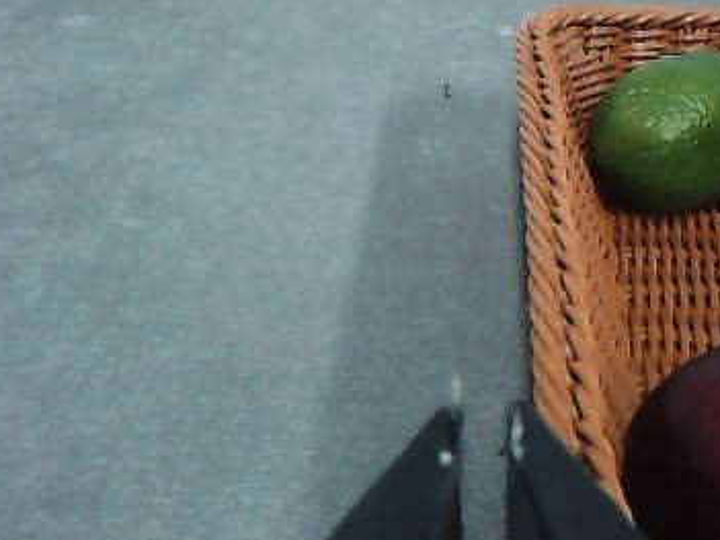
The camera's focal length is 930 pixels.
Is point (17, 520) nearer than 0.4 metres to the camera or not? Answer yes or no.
Yes.
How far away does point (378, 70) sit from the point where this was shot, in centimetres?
~48.7 centimetres.
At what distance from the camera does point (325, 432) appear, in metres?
~0.285 metres.
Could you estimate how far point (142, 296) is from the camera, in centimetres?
~34.1 centimetres.
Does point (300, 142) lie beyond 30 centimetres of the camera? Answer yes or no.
Yes.
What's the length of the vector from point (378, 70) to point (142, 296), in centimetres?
~20.3 centimetres.
